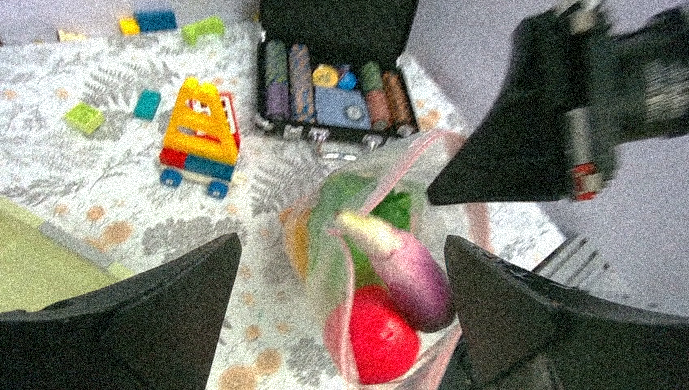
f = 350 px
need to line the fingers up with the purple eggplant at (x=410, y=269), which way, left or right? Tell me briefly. With the gripper as reference, the purple eggplant at (x=410, y=269) sits to the right.
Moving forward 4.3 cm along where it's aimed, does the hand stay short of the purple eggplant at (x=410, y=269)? No
